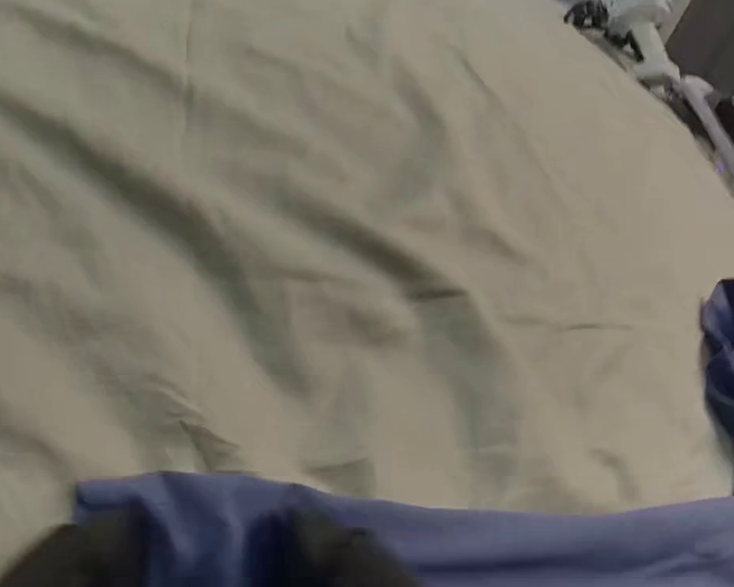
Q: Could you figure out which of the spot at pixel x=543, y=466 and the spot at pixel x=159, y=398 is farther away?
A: spot at pixel x=543, y=466
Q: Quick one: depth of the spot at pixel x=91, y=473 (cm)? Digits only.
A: 8.7
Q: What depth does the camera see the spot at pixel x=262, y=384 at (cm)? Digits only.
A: 11.9
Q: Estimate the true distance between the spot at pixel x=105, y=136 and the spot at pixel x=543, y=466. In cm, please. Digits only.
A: 20.2
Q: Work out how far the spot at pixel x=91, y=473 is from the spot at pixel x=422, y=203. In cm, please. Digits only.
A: 15.9
